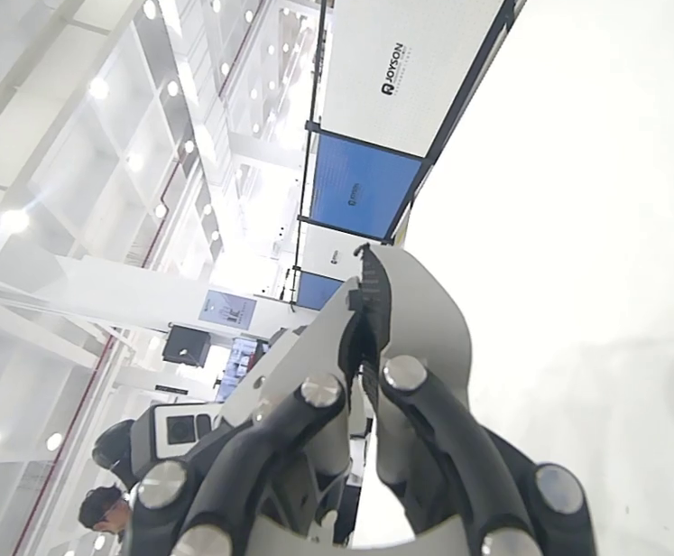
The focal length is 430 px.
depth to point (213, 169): 7.45 m
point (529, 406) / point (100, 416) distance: 8.54 m
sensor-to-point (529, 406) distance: 0.22 m
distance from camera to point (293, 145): 7.80 m
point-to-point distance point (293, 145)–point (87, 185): 3.48 m
